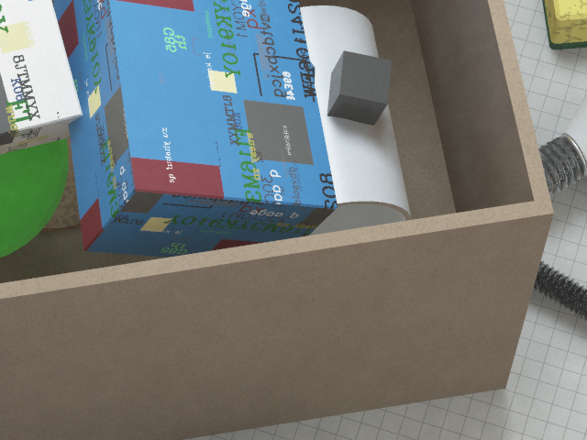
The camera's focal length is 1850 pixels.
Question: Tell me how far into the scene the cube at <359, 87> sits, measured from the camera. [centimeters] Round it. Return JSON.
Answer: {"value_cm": 89}

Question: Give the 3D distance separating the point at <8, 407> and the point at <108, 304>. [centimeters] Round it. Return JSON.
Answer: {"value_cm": 12}

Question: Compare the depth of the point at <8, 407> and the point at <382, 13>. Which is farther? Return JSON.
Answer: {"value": "point at <382, 13>"}

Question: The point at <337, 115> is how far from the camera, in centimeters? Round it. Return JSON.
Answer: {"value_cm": 90}

